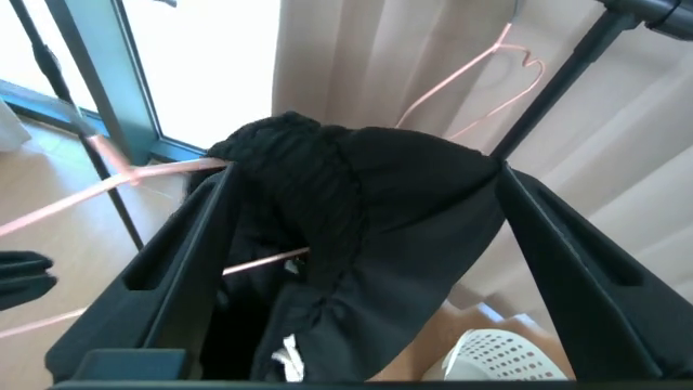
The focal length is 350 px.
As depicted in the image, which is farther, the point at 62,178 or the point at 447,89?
the point at 62,178

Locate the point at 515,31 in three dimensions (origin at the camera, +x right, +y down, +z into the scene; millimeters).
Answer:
(259, -244, 517)

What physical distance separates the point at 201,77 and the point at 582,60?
1022 millimetres

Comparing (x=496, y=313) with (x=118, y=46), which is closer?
(x=118, y=46)

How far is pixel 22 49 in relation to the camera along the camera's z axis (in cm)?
115.1

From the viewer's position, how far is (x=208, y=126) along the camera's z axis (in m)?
1.261

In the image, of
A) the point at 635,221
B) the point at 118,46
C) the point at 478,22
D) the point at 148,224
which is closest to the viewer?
the point at 478,22

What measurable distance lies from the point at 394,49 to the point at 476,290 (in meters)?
0.905

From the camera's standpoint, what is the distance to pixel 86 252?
3.735 ft

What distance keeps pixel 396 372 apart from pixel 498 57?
102.3cm

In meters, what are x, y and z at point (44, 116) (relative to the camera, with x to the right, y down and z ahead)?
(-1.145, -0.300, 1.319)

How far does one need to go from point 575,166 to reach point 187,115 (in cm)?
117.7

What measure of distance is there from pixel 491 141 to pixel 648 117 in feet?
0.809

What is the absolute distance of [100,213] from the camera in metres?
1.220

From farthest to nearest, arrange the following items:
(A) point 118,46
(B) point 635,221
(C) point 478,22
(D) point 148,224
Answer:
(D) point 148,224, (A) point 118,46, (B) point 635,221, (C) point 478,22

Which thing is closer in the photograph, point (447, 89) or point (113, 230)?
point (447, 89)

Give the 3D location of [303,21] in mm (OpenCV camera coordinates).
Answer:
(-68, -302, 604)

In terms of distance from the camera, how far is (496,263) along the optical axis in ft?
3.404

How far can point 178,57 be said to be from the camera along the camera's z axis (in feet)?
3.384

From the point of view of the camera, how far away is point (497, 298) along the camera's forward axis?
1200 mm

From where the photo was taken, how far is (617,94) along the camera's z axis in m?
0.558

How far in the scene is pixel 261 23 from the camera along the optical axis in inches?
33.29

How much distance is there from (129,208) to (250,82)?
0.672 m
